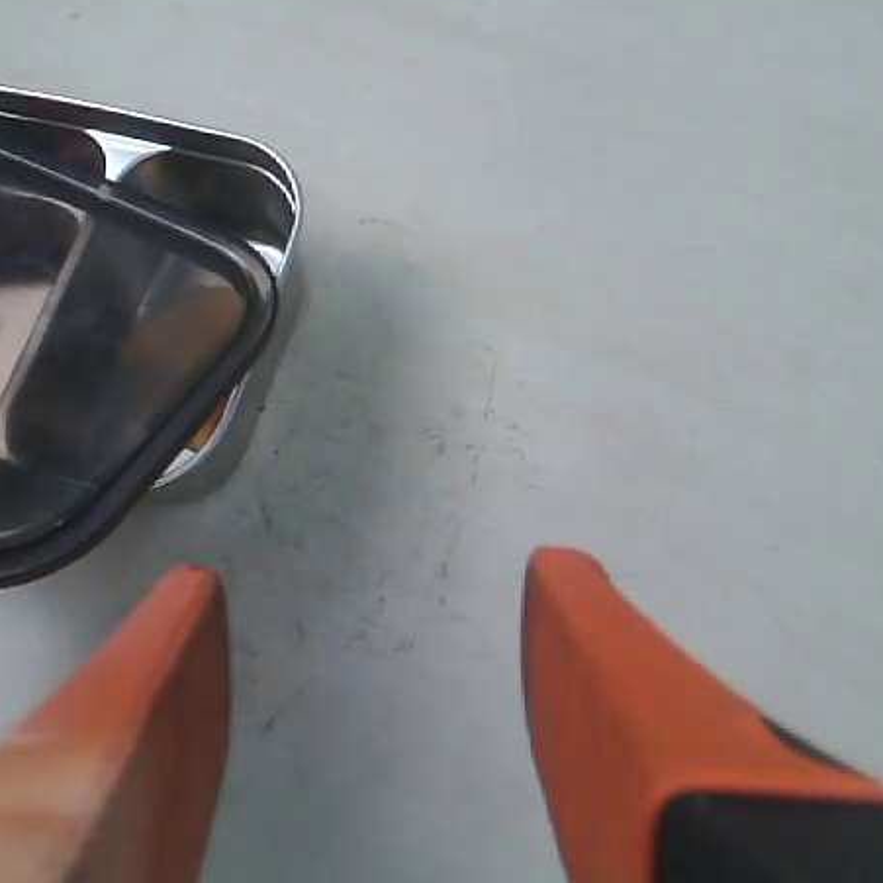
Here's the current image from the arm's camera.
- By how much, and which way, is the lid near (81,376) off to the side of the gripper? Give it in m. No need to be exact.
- Left: 0.10 meters.
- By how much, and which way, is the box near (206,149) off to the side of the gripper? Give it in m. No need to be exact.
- Left: 0.06 meters.
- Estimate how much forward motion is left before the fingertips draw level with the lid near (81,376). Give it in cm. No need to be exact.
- 21 centimeters.
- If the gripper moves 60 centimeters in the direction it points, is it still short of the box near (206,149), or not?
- No.
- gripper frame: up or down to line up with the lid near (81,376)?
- Down.
